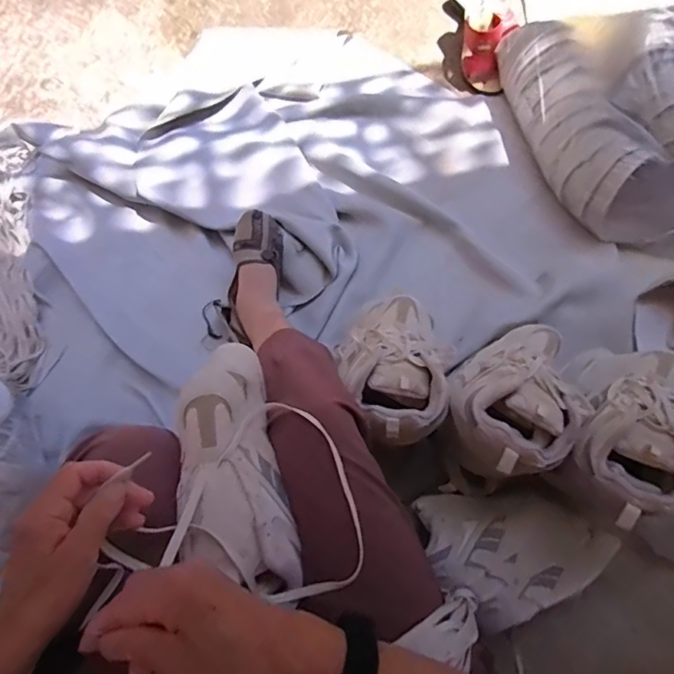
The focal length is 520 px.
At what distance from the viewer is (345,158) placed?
1.025 meters

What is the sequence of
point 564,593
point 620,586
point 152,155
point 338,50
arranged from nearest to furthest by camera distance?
point 564,593 < point 620,586 < point 152,155 < point 338,50

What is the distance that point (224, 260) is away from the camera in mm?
1007

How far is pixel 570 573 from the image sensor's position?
69.7cm

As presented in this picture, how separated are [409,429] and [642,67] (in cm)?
75.5

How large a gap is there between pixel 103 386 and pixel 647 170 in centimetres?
101.7

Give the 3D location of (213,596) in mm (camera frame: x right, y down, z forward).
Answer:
(-76, 159, 316)

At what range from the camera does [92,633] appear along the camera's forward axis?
0.324 metres

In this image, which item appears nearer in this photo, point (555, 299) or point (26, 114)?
point (555, 299)

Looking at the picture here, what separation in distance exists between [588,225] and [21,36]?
1.351 meters

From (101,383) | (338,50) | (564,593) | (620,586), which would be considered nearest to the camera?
(564,593)

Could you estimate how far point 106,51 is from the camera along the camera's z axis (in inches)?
47.89

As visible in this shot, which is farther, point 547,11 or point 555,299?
point 547,11

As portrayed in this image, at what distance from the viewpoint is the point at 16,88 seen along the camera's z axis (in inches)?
46.62

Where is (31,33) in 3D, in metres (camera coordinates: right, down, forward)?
(-0.728, -0.724, 1.231)

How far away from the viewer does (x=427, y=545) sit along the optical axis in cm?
68.7

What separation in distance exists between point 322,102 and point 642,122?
61.2cm

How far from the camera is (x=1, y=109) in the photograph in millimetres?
1175

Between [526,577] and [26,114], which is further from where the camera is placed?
[26,114]

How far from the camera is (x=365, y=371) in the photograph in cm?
63.0

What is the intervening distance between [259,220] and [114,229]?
335mm

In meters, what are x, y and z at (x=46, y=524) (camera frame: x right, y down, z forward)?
(-0.195, 0.126, 0.347)

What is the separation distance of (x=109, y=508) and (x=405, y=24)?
4.040 feet
